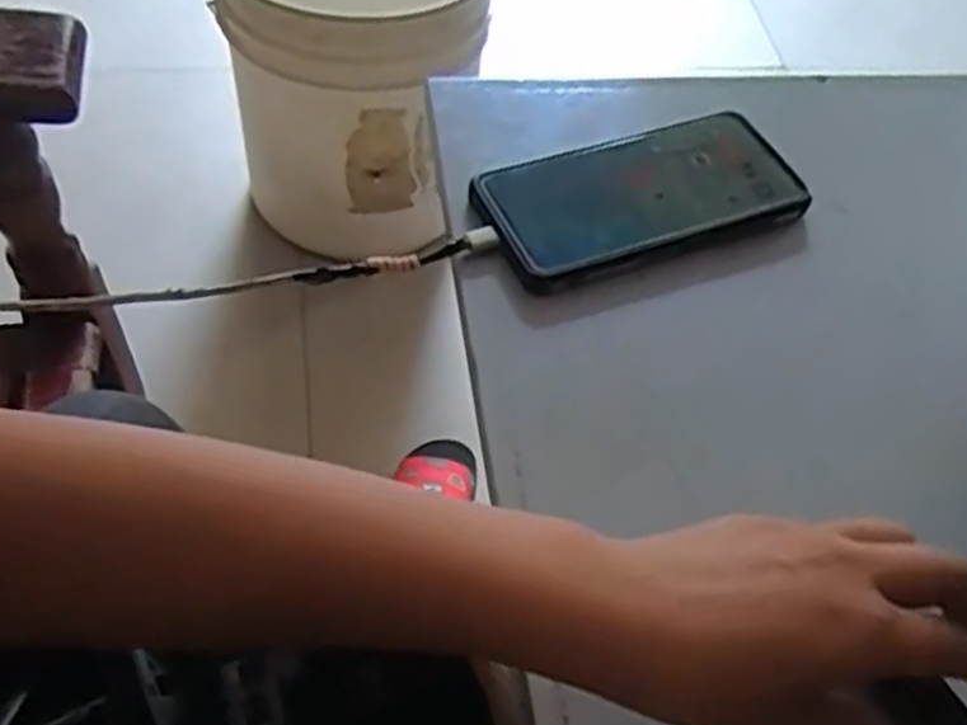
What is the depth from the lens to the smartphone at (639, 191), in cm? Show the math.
Edges: (498, 243), (783, 159)
Physical size across the line of sight ≈ 15.6 cm
Size in pixels = sqrt((783 - 498)^2 + (243 - 159)^2) = 297 px
Focal length ≈ 940 px
Distance = focal length * physical size / size in pixels = 940 * 15.6 / 297 = 49.4 cm
